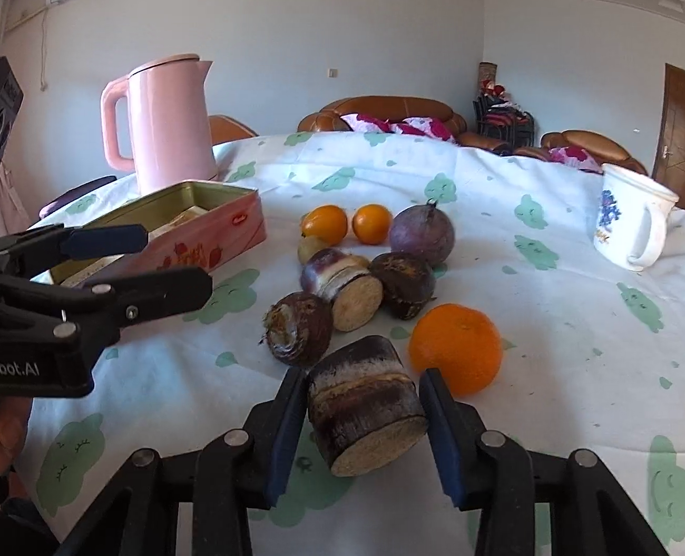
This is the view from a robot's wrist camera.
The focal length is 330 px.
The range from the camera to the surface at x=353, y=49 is 258.6 cm.
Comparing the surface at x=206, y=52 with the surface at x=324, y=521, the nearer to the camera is the surface at x=324, y=521.
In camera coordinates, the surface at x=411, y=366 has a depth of 16.2 cm.
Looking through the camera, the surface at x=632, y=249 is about 23.2 cm away.
